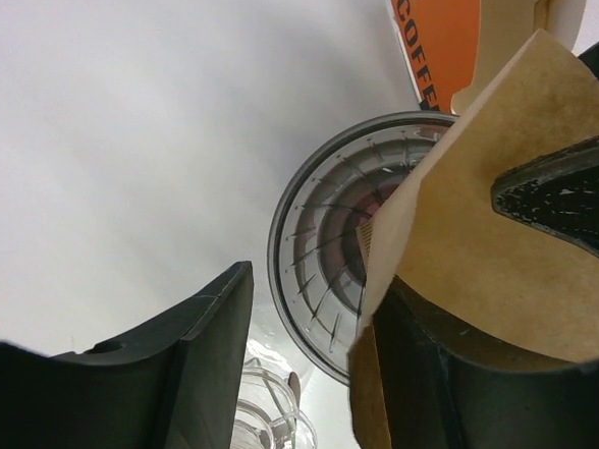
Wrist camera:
Need depth of the coffee filter at column 485, row 214 from the camera. [inches]
=> I'd say 4.9 inches.
At what distance from the camera does the surface at column 557, row 22 appear, in inches?
=> Around 9.2 inches.
Find the distance between the surface at column 33, row 38 and the camera. [inches]
=> 13.7 inches, roughly.
Tell me how far into the scene the surface at column 458, row 127 sits, measured from the camera. [inches]
=> It's roughly 4.9 inches from the lens.
Work out how far the surface at column 118, row 115 is from the camera's viewpoint. [inches]
=> 13.8 inches or so.
How far back from the lens is the surface at column 396, row 147, in inches?
=> It's about 5.8 inches away.
i need the depth for the surface at column 104, row 142
[inches]
=> Somewhere near 13.9 inches.
